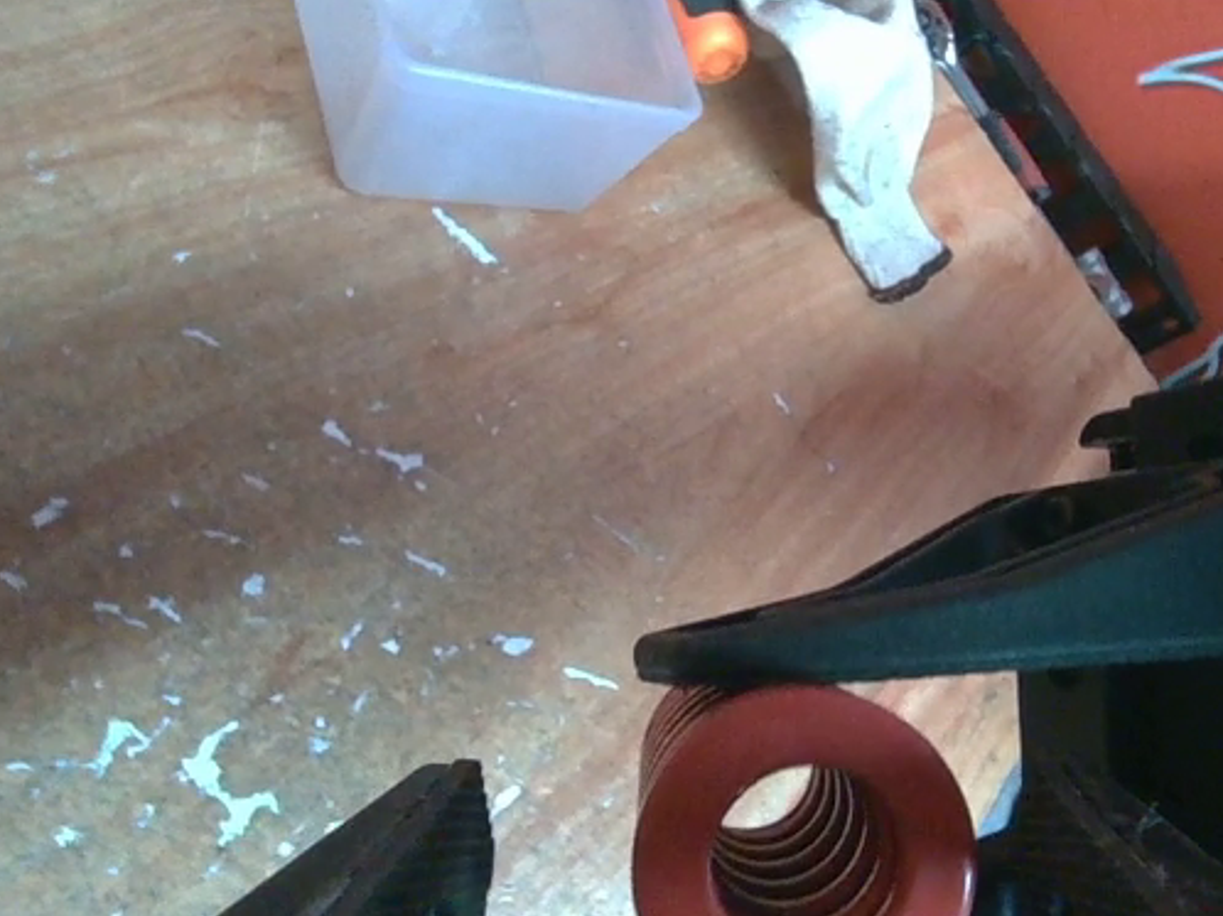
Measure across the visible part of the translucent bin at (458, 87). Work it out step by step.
Physical size: about 12.1 cm
Edge pixels: (305, 38), (676, 38)
Apparent size = 676 - 305 = 371 px
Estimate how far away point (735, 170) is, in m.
0.436
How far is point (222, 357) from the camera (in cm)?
27.0
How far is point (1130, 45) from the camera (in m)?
0.611
